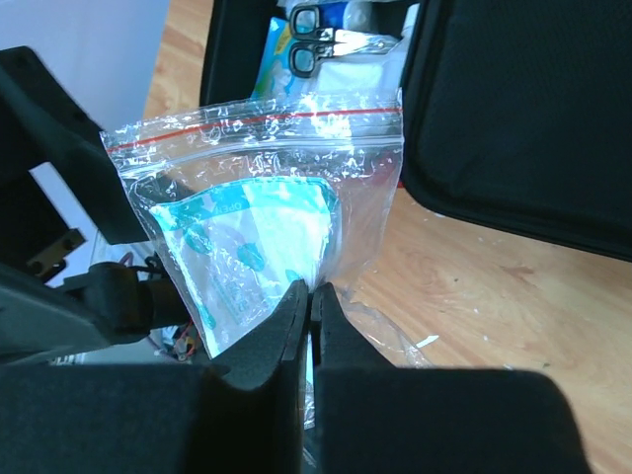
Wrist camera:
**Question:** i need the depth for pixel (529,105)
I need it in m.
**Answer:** 0.23 m

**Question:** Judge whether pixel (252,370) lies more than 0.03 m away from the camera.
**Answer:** yes

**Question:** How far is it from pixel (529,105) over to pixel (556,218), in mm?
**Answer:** 65 mm

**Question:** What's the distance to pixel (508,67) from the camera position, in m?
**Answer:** 0.23 m

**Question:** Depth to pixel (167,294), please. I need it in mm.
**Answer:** 526 mm

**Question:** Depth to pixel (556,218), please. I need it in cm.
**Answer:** 23 cm

